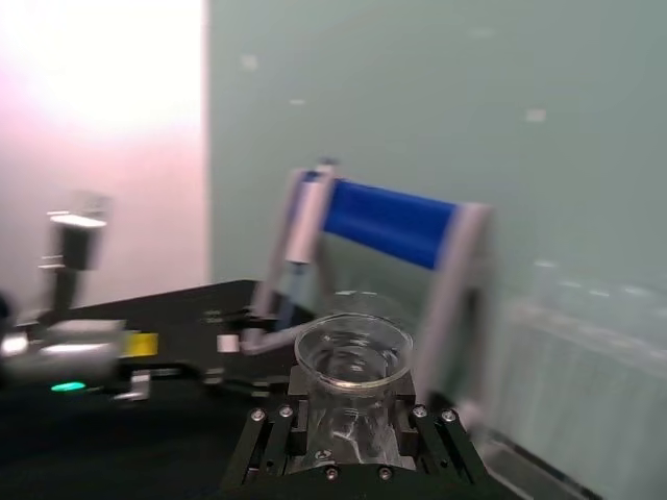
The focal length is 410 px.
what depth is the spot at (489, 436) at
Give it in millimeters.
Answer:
472
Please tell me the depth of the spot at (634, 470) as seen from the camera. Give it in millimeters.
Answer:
383
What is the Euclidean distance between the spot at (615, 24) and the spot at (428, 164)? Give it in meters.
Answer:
0.227
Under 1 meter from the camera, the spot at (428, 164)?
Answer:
yes
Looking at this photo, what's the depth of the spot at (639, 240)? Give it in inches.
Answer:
14.0
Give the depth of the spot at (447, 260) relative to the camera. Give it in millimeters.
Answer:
387
